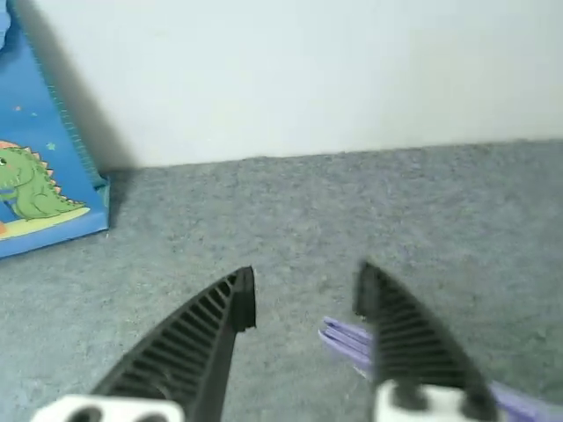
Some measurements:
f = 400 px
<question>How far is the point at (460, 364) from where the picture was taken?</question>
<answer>0.086 metres.</answer>
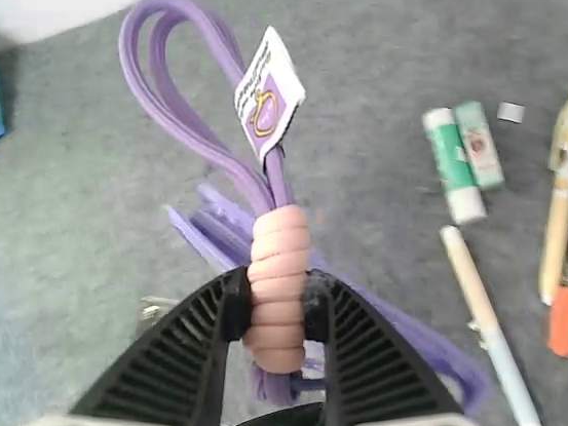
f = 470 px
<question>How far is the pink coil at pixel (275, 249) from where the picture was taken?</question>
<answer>0.123 metres.</answer>
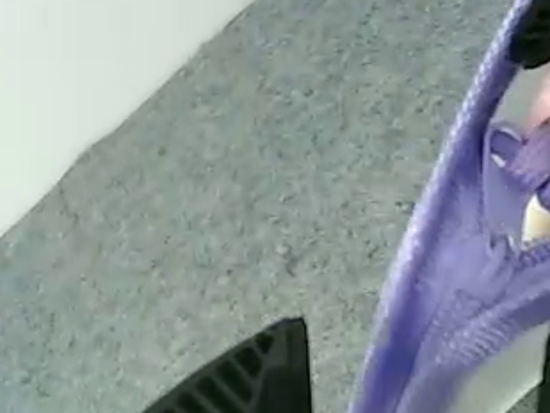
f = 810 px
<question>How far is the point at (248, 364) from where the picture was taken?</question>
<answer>0.123 metres.</answer>
